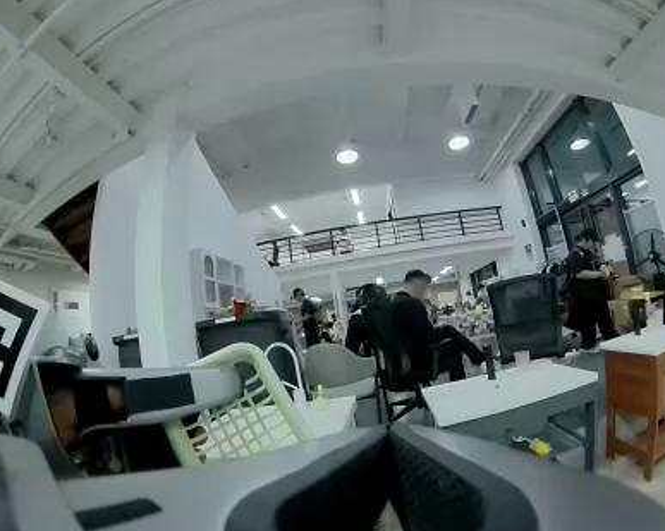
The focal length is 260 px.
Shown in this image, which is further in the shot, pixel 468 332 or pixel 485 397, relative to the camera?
pixel 468 332

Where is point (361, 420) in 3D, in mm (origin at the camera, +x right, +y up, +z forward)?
(212, -1349, 2023)

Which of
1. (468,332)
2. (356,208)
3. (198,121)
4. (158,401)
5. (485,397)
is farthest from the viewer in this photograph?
(356,208)

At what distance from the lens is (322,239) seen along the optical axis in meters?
7.254

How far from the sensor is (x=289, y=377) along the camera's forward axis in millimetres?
1551

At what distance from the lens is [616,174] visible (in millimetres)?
2727

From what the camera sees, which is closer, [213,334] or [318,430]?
[318,430]

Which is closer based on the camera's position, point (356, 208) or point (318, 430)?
point (318, 430)

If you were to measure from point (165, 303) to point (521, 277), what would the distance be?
6.992 ft

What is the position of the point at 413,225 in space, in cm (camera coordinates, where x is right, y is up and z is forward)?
(208.1, 107.4, 658.6)

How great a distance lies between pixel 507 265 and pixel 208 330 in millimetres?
7059

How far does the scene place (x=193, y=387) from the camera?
14.2 centimetres

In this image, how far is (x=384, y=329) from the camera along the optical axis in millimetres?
1824

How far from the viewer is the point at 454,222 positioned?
20.774 feet

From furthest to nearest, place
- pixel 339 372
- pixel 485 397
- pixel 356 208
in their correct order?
1. pixel 356 208
2. pixel 339 372
3. pixel 485 397

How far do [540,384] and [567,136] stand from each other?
235.76 inches

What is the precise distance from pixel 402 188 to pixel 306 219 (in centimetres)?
279.8

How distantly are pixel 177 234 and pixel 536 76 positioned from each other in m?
2.578

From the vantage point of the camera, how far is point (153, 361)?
1.250 meters

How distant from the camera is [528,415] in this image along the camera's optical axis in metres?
0.676

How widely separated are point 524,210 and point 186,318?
695.8 cm

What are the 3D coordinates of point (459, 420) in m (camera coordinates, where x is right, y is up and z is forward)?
(0.428, -0.542, 0.732)

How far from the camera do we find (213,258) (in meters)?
3.073
